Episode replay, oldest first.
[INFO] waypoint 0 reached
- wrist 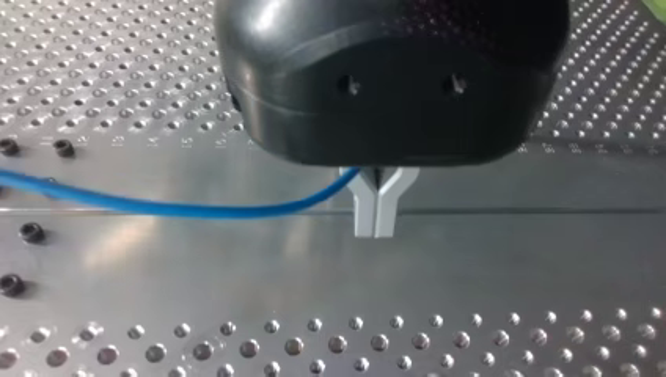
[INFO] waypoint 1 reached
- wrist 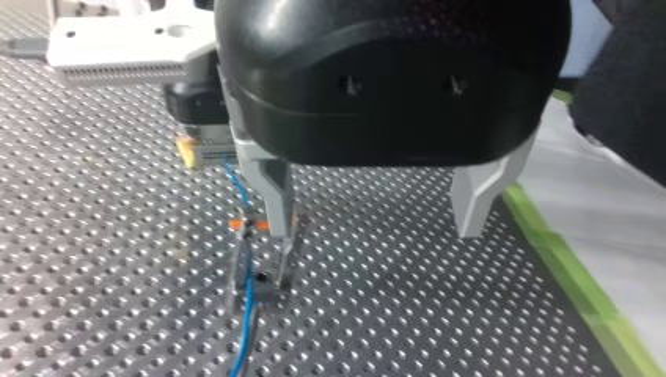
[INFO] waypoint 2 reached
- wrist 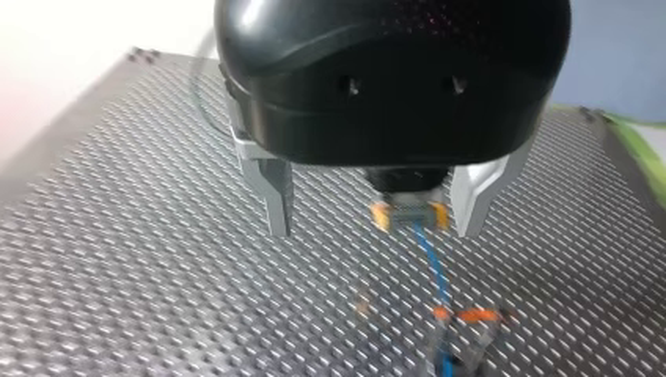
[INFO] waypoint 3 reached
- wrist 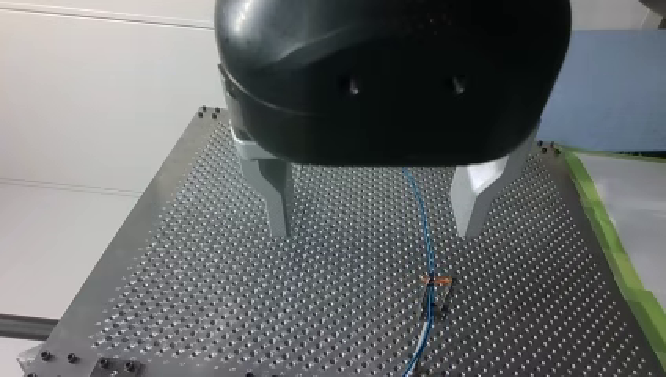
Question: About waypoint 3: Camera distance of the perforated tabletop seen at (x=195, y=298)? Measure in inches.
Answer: I'd estimate 25.9 in.

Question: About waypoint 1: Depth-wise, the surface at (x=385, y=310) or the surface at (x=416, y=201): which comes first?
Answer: Should be the surface at (x=385, y=310).

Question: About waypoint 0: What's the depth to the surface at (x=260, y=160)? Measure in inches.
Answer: Maybe 11.5 in.

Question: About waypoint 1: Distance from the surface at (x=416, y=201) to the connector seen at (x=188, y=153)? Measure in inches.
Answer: Just about 10.2 in.

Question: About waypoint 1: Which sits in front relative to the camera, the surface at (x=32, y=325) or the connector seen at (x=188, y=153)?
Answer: The surface at (x=32, y=325) is closest.

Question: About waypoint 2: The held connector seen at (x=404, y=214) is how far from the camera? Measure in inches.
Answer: It's about 16.8 in away.

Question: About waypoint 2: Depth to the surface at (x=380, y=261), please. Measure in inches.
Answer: Roughly 19.1 in.

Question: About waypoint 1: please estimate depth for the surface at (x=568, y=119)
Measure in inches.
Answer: Around 33.8 in.

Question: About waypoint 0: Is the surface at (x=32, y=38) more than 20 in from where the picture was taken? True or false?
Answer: false

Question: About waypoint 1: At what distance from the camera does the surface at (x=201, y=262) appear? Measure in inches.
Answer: Maybe 15.8 in.

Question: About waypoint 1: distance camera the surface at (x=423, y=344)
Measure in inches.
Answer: Depth: 15.3 in.

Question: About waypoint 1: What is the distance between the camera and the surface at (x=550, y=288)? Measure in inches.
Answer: Depth: 19.0 in.

